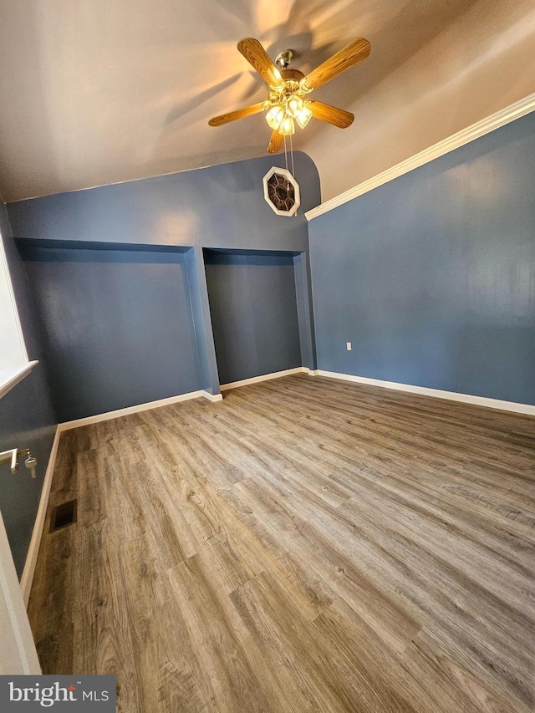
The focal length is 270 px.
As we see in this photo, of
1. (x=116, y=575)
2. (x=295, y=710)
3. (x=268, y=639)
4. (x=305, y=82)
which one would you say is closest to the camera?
(x=295, y=710)

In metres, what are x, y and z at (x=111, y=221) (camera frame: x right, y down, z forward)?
(-1.74, -1.50, 3.02)

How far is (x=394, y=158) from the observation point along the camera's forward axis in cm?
346

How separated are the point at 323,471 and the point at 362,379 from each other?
2.42 metres

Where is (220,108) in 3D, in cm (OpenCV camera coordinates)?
(-43, -224, 245)

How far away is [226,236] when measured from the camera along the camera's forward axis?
374cm

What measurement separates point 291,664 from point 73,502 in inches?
66.8

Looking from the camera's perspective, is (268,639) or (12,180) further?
(12,180)

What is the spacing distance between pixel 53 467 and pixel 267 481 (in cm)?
191

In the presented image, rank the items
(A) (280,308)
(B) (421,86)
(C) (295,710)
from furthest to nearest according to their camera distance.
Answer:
(A) (280,308) > (B) (421,86) > (C) (295,710)

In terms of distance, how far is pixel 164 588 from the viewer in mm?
1166

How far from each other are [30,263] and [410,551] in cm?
426

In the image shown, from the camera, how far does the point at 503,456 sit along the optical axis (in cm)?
188

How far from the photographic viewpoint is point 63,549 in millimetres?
1441

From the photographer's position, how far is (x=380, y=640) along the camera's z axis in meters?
0.91

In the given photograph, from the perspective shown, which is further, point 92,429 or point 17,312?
point 92,429

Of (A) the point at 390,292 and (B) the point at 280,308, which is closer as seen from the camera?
(A) the point at 390,292

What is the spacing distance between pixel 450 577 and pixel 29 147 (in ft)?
11.9

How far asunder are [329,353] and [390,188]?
7.85 ft

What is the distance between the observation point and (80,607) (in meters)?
1.12

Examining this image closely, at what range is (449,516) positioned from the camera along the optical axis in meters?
1.42

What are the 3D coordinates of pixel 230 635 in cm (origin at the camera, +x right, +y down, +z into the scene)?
(-13, 99, 96)

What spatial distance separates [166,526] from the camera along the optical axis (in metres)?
1.53
